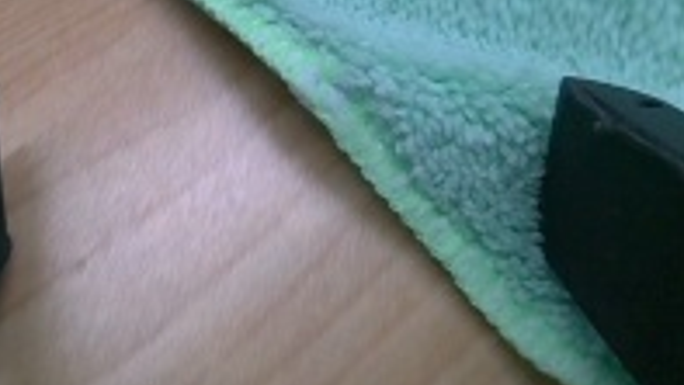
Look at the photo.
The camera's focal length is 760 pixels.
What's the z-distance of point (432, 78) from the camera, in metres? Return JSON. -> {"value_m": 0.100}
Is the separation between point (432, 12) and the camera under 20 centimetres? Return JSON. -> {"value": true}
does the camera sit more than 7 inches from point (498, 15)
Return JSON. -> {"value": false}
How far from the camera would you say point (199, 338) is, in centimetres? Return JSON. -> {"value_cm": 10.0}
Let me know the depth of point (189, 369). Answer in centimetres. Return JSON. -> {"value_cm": 9.8}
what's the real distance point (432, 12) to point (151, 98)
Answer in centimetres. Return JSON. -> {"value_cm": 4.2}
